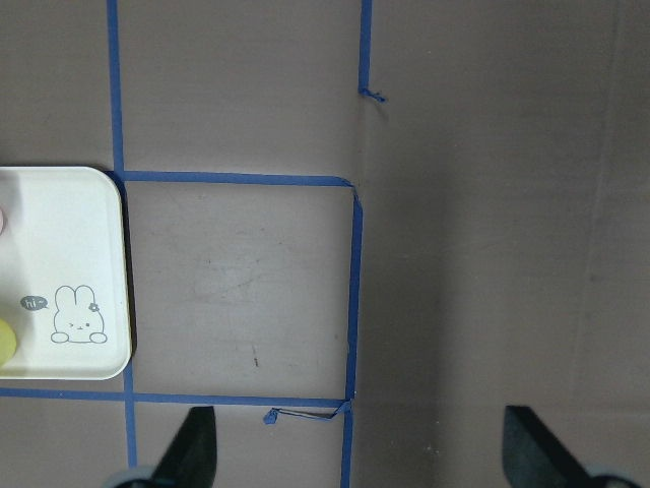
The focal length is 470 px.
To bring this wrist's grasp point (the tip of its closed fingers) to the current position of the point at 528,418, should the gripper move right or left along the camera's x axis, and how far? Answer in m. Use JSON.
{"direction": "right", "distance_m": 0.045}

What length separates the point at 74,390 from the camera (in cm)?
51.2

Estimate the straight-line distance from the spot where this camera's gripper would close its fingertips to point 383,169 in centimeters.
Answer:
33.7

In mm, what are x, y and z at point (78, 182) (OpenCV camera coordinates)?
(-248, -63, 469)

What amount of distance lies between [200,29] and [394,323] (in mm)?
347

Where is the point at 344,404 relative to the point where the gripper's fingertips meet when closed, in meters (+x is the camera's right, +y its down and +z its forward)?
(0.006, 0.114, 0.351)

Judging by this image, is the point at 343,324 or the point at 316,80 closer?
the point at 316,80

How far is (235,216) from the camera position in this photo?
1.562ft

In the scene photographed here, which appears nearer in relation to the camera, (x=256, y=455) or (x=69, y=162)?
(x=69, y=162)

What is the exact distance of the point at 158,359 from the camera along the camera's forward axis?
505mm

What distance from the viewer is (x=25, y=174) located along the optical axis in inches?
18.44

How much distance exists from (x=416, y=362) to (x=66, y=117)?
0.433m

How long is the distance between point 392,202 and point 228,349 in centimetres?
23.2

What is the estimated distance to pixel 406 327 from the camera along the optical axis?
49.6 cm

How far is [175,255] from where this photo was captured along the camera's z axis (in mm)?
484

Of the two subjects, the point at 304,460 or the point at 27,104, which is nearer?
the point at 27,104

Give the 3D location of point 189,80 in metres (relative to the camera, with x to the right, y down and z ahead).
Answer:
(-0.133, -0.159, 0.453)

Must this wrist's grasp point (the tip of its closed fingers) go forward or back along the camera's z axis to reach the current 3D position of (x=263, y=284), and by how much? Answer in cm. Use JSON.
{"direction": "forward", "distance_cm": 32.8}

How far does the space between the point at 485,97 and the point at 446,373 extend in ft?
0.937

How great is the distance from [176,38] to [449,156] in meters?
0.285

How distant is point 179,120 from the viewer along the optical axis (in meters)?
0.460

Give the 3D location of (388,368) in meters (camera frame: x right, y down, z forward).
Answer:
(0.065, 0.131, 0.504)

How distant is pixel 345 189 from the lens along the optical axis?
1.543 ft

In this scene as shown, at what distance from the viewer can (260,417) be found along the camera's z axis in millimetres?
515

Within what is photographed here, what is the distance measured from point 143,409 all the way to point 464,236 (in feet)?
1.281
